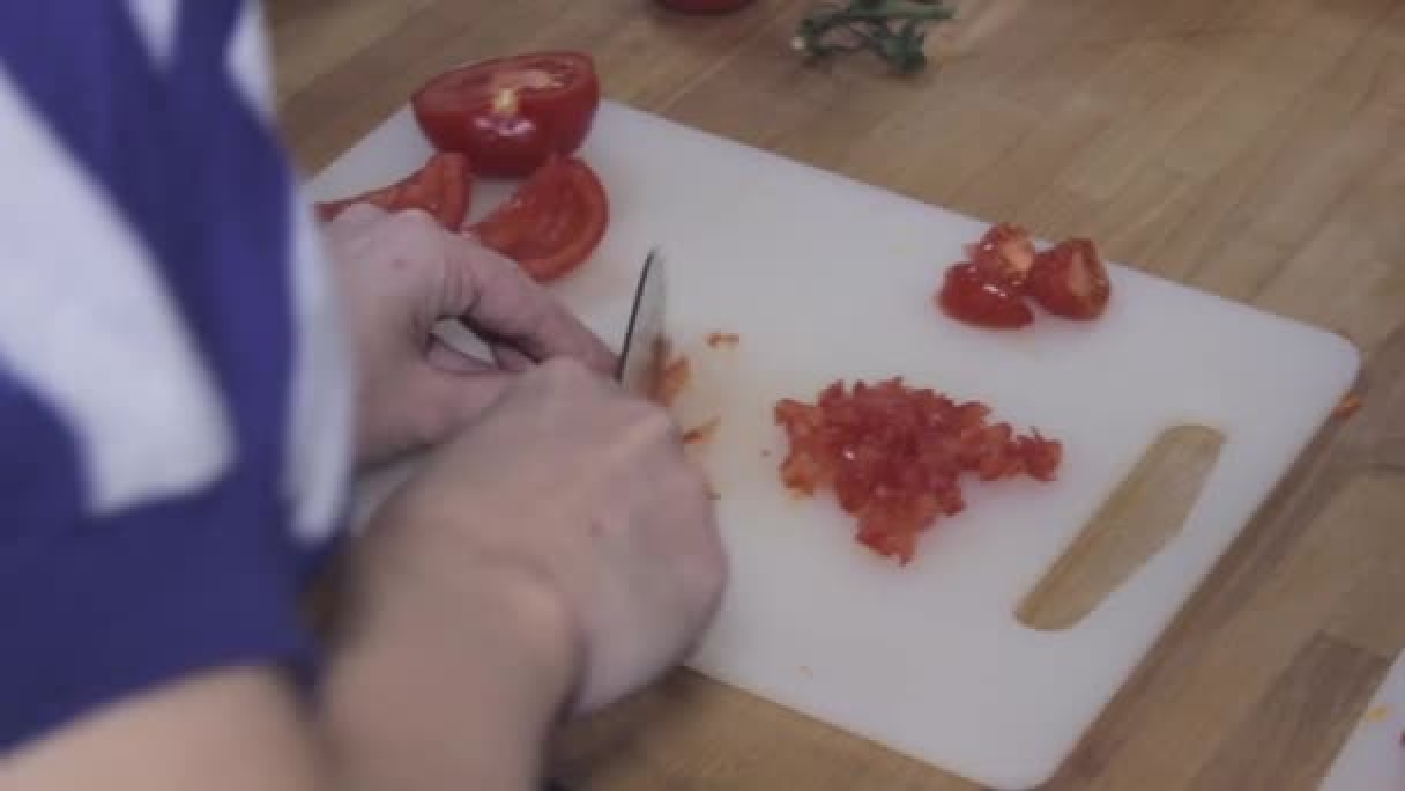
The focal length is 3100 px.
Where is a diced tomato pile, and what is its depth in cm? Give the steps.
Pixel: (902, 456)
Endpoints: (791, 452), (1057, 463)
Size in pixels = √((1057 - 791)² + (463 - 452)²) = 266 px
Actual size ≈ 9.9 cm
Depth = focal length · actual size / size in pixels = 3100 · 9.9 / 266 = 115.4 cm
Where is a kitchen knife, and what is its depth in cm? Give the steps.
Pixel: (645, 331)
Endpoints: (636, 394), (657, 250)
Size in pixels = √((657 - 636)² + (394 - 250)²) = 146 px
Actual size ≈ 5.5 cm
Depth = focal length · actual size / size in pixels = 3100 · 5.5 / 146 = 116.8 cm
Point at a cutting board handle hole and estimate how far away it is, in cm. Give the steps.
Pixel: (1126, 528)
Endpoints: (1036, 627), (1214, 431)
Size in pixels = √((1214 - 1036)² + (627 - 431)²) = 265 px
Actual size ≈ 9.8 cm
Depth = focal length · actual size / size in pixels = 3100 · 9.8 / 265 = 114.6 cm
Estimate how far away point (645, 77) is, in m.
1.39
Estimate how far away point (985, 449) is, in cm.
115.3
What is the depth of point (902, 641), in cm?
110.0
